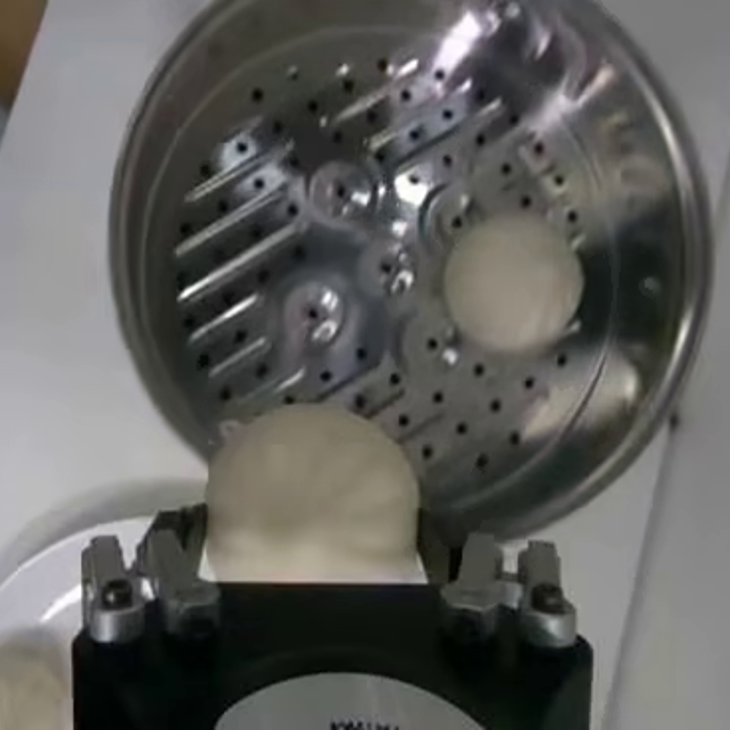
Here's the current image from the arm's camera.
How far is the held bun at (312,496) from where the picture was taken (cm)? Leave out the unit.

21.7

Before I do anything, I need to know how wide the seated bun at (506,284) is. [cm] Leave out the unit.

7.5

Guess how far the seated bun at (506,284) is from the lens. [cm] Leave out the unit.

35.0

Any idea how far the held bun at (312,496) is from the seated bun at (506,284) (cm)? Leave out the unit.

19.4

